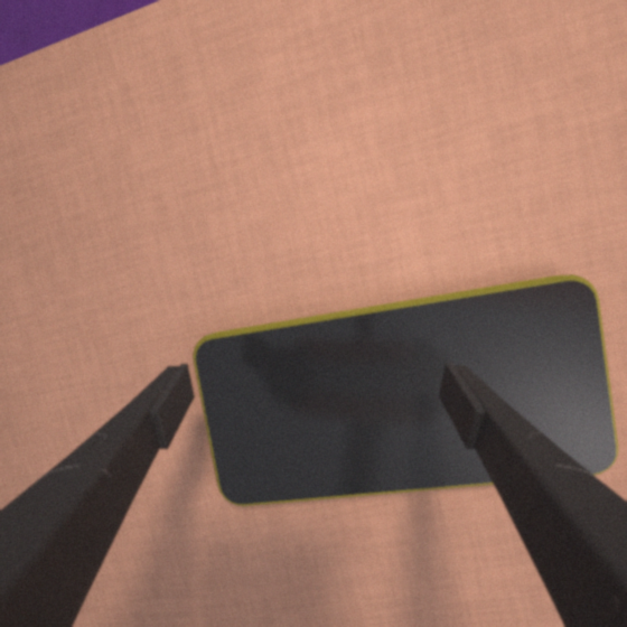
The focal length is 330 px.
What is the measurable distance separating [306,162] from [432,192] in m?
0.047

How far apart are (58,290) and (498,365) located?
0.572 feet

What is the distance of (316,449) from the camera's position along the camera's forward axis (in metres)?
0.120

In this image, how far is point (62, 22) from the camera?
0.784 metres

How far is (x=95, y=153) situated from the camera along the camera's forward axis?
13.1cm

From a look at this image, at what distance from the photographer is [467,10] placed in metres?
0.111

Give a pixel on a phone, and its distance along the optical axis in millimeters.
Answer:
[383, 390], 115 millimeters

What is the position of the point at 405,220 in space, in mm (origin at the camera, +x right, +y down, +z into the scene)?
(33, -34, 118)

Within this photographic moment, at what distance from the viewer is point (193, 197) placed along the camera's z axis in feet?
0.418

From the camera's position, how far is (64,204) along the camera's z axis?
5.30 inches

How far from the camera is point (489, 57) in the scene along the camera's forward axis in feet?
0.363

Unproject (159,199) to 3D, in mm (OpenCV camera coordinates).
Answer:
(-61, -45, 129)

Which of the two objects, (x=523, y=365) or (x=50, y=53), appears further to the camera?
(x=50, y=53)

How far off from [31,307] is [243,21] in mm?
143

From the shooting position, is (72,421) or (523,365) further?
(72,421)

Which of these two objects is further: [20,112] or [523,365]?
[20,112]

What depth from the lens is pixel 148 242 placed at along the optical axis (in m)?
0.131

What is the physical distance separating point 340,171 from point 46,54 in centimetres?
12.9
